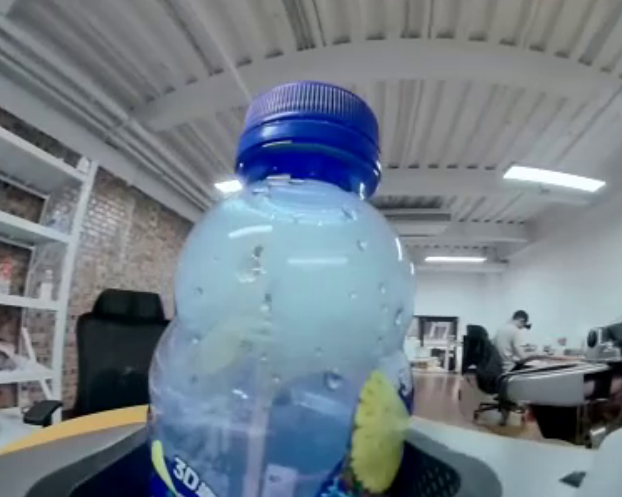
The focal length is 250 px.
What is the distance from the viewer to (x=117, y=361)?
867 mm

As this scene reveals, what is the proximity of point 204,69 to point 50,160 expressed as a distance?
1.36 metres

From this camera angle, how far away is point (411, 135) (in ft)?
8.40

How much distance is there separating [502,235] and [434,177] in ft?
8.01

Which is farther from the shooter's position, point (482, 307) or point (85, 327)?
point (482, 307)

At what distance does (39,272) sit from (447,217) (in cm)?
479.5

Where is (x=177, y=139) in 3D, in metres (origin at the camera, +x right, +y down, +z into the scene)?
(-1.456, -1.293, 2.582)

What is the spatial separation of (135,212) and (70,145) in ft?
3.21

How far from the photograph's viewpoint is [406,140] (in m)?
2.65

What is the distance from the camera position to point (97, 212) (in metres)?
1.91

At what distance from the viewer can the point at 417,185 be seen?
9.990ft

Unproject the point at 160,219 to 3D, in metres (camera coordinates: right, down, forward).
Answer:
(-1.821, -0.413, 2.807)

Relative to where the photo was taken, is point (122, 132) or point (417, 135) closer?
point (122, 132)

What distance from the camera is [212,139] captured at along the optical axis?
8.628 ft

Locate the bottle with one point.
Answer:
[280, 402]

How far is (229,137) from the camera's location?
2.62 m

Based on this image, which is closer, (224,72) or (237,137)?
(224,72)

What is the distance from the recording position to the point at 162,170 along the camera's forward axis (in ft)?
7.94
